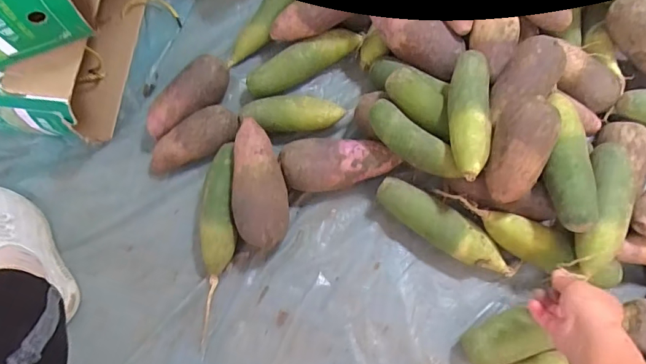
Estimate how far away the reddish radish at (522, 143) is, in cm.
58.1
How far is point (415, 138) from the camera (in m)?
0.601
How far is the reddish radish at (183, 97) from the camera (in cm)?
70.1
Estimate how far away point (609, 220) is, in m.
0.552
